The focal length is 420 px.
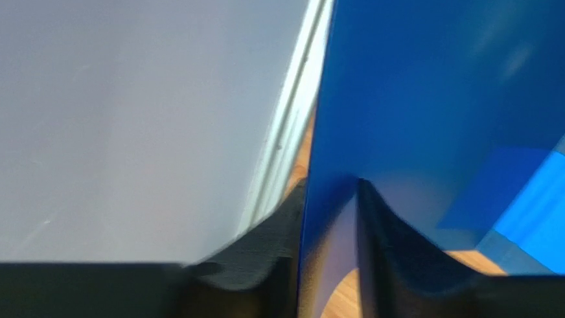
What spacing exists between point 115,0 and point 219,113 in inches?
5.55

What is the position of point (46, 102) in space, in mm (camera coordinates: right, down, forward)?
(-118, -29, 227)

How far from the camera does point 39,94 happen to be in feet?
0.725

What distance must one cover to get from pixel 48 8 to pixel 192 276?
198 mm

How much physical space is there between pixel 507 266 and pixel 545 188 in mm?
67

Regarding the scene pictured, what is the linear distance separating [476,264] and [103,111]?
0.267 meters

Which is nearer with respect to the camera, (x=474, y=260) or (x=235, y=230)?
(x=474, y=260)

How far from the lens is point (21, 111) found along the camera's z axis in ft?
0.718

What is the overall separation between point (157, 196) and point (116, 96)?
0.115 meters

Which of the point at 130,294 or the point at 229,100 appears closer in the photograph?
the point at 130,294

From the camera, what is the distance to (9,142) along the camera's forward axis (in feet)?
0.737

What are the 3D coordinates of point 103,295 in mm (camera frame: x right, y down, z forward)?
(-13, 10, 34)

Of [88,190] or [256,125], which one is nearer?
[88,190]

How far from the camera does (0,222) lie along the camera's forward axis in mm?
250

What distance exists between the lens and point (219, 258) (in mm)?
84

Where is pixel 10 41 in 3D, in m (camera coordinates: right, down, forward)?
(-0.117, -0.051, 0.195)

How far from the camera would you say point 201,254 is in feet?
1.599

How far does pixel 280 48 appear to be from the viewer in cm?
35.7

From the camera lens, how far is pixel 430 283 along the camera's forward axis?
0.061 meters

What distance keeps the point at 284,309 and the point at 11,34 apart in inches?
6.93

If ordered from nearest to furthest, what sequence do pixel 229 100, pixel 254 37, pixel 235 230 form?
pixel 254 37
pixel 229 100
pixel 235 230

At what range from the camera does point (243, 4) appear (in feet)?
0.953

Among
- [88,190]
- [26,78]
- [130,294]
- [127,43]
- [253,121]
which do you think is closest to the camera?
[130,294]
